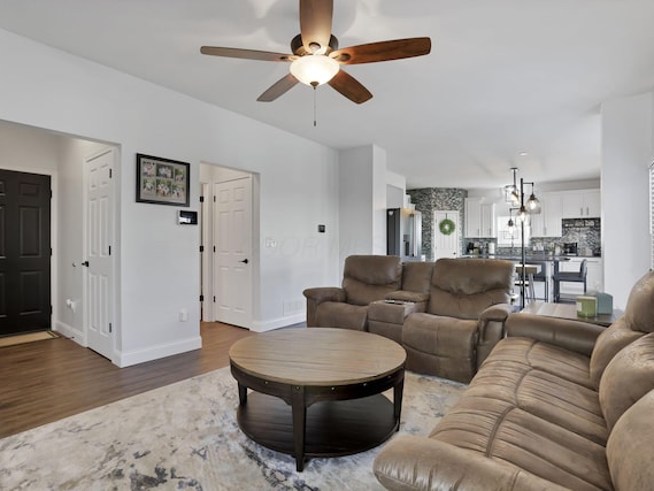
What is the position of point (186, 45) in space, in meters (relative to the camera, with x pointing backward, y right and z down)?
(-2.84, -1.07, -1.52)

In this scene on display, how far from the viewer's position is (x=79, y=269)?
13.5 ft

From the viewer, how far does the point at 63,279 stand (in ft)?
14.8

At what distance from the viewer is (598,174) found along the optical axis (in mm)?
8150

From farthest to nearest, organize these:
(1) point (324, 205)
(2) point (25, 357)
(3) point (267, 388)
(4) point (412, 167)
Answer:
(4) point (412, 167), (1) point (324, 205), (2) point (25, 357), (3) point (267, 388)

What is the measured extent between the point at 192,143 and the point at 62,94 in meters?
1.21

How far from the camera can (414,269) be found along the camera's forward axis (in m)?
4.11

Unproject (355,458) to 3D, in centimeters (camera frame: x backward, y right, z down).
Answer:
(-195, 14, 109)

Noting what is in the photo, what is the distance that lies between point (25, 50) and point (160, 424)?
9.35 feet

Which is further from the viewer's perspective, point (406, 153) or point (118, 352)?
point (406, 153)

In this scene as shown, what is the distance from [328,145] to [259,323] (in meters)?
2.83

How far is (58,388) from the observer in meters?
2.83

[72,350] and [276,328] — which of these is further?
[276,328]

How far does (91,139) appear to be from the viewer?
10.3ft

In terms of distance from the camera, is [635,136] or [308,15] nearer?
[308,15]

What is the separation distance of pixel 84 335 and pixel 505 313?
4103 mm

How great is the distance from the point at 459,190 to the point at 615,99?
634 cm

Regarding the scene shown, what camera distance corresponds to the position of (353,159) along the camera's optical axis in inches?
233

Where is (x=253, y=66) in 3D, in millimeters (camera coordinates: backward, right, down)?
(-3176, -622, -1508)

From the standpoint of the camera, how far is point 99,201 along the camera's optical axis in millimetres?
3712

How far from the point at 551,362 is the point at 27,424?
303 cm

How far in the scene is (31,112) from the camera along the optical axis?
9.02 ft

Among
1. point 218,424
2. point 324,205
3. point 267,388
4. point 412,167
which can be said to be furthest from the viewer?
point 412,167
